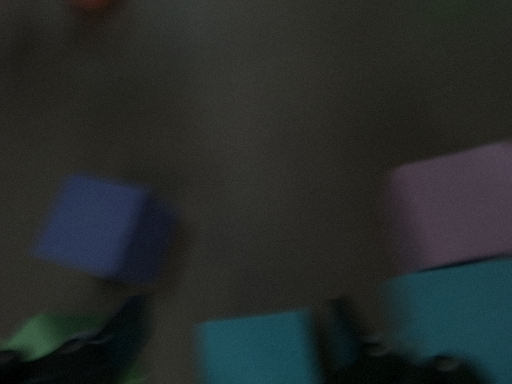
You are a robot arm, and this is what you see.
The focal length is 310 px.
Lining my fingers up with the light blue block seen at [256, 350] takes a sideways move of 0.01 metres right.
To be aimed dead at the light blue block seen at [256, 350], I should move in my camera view down.
